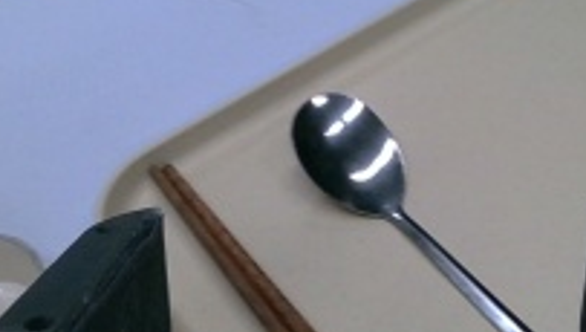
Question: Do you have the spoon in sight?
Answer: yes

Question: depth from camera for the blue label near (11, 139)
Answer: not in this picture

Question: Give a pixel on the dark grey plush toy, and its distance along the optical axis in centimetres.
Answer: not in frame

